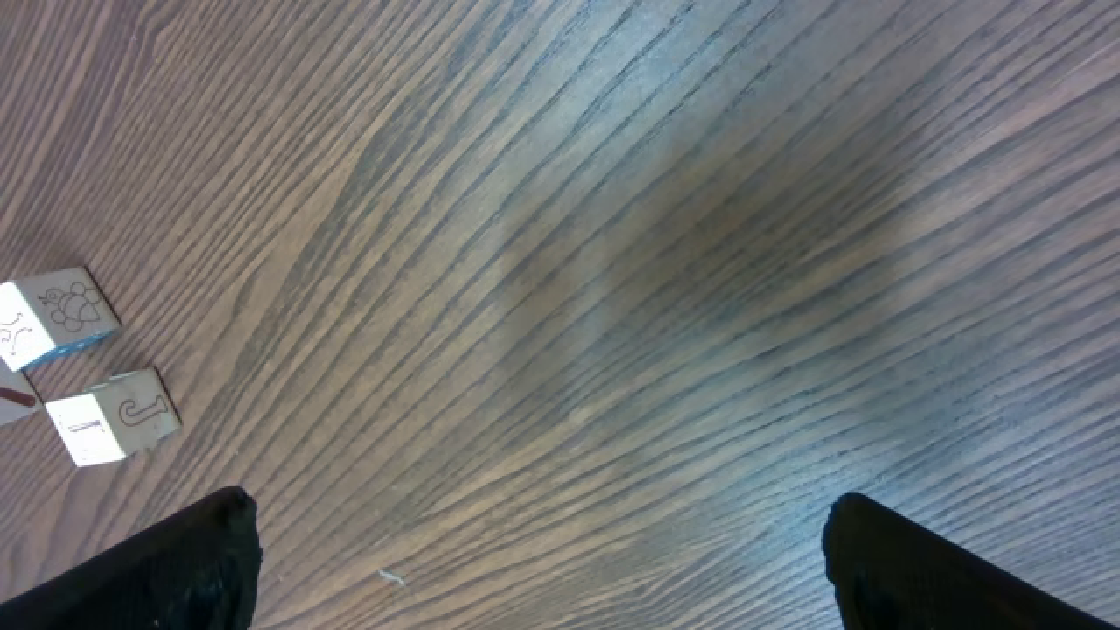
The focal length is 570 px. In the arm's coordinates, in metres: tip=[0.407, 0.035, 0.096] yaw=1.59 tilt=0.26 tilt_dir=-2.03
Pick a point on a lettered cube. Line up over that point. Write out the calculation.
Lettered cube: pixel (111, 420)
Going straight down, the gripper lands at: (627, 325)
Gap right in the picture: about -0.208 m
Gap up in the picture: about -0.052 m
Picture right, in the arm's axes = (cos(yaw), sin(yaw)) = (cos(1.59), sin(1.59)) = (-0.019, 1.000)
Picture up, in the arm's axes = (-sin(yaw), cos(yaw)) = (-1.000, -0.019)
Move = gap right * picture right + gap up * picture up = -0.208 * (-0.019, 1.000) + (-0.052) * (-1.000, -0.019) = (0.056, -0.207) m
New position = tip + move = (0.407, 0.035) + (0.056, -0.207) = (0.463, -0.172) m
Length of the move = sqrt(0.056^2 + (-0.207)^2) = 0.214 m
Already lined up (within 0.02 m)? 0.214 >= 0.02, so no
